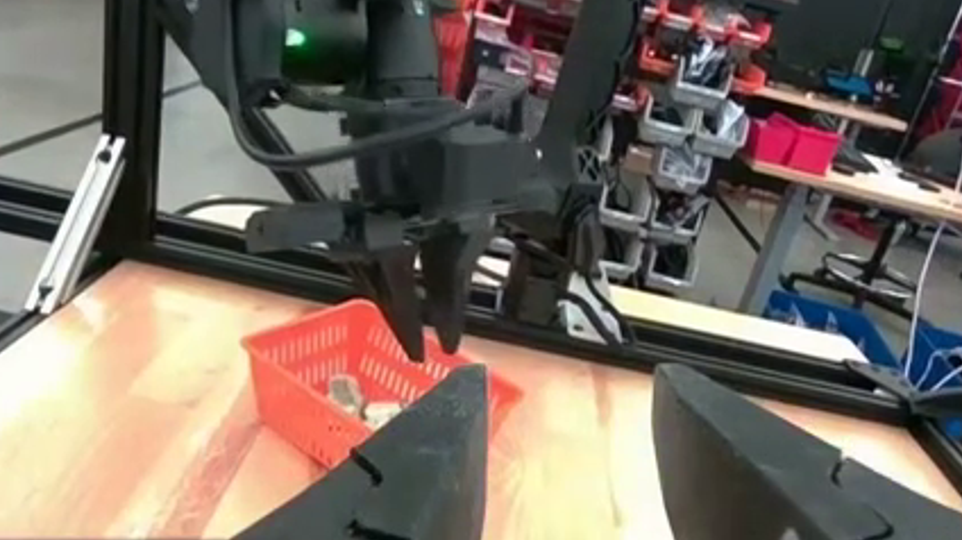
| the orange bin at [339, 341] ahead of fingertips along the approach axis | 0.375 meters |
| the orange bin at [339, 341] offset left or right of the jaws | 0.123 meters to the left |
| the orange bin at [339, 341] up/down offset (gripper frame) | 0.176 meters down |
